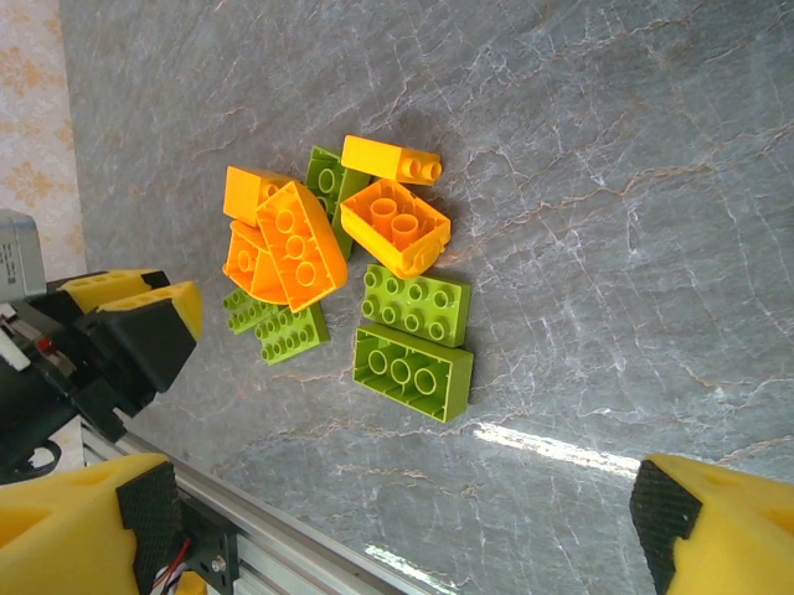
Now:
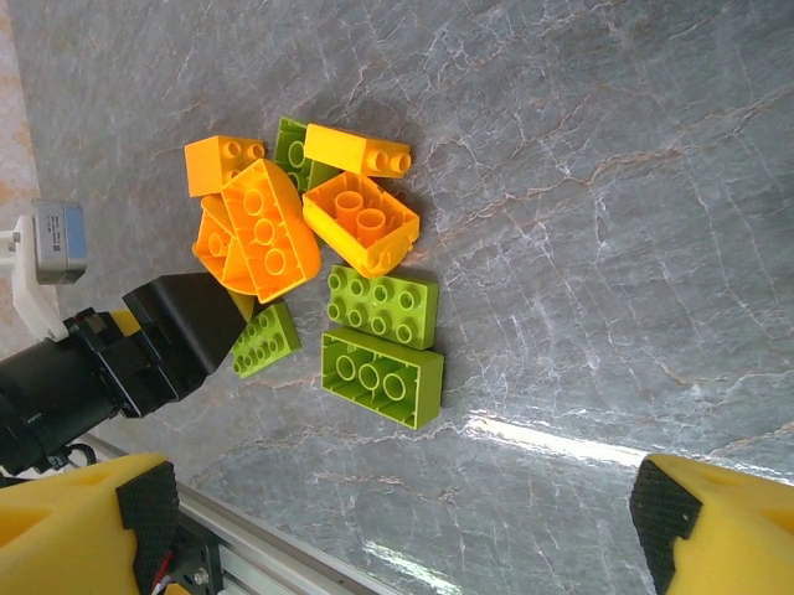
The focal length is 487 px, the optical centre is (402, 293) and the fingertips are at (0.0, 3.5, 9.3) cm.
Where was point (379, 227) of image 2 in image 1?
[413, 231]
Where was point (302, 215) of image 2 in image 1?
[338, 224]
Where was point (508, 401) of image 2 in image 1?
[534, 399]
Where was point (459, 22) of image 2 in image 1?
[503, 40]
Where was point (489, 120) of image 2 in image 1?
[528, 132]
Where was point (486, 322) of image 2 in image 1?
[517, 323]
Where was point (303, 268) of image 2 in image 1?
[332, 278]
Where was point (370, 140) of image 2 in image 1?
[405, 149]
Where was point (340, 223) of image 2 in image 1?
[376, 228]
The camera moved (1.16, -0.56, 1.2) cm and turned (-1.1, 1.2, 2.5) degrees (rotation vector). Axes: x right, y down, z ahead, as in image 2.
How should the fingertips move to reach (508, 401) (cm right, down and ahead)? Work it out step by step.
In image 1: (534, 399)
Lens distortion: small
Without the rotation = (534, 399) rotated by (1.1, -1.2, -2.5) degrees = (527, 383)
Parallax in x = 527 - 508 = 19 px
Pixels from centre = 527 - 402 = 125 px
Depth = (focal length * move right - pixels from centre * move ahead) / parallax = (487 * 1.16 - 125 * 1.2) / 19 = (564.92 - 150) / 19 = 414.92 / 19 = 21.8 cm
Right of the camera = (x - centre x) * depth / focal length = (508 - 402) * 21.8 / 487 = 4.7 cm
Down from the camera = (y - centre y) * depth / focal length = (401 - 293) * 21.8 / 487 = 4.8 cm
From the fingertips = (right, down, depth) - fingertips = (4.7, 4.8, 21.8) - (0.0, 3.5, 9.3) = (4.7, 1.3, 12.5) cm
Would the fingertips close on that exact spot? no
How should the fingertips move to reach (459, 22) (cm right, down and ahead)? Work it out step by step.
In image 1: (503, 40)
Lens distortion: small
Without the rotation = (503, 40) rotated by (1.1, -1.2, -2.5) degrees = (482, 25)
Parallax in x = 482 - 459 = 23 px
Pixels from centre = 482 - 402 = 80 px
Depth = (focal length * move right - pixels from centre * move ahead) / parallax = (487 * 1.16 - 80 * 1.2) / 23 = (564.92 - 96) / 23 = 468.92 / 23 = 20.4 cm
Right of the camera = (x - centre x) * depth / focal length = (459 - 402) * 20.4 / 487 = 2.4 cm
Down from the camera = (y - centre y) * depth / focal length = (22 - 293) * 20.4 / 487 = -11.4 cm
From the fingertips = (right, down, depth) - fingertips = (2.4, -11.4, 20.4) - (0.0, 3.5, 9.3) = (2.4, -14.9, 11.1) cm
Would the fingertips close on that exact spot? no
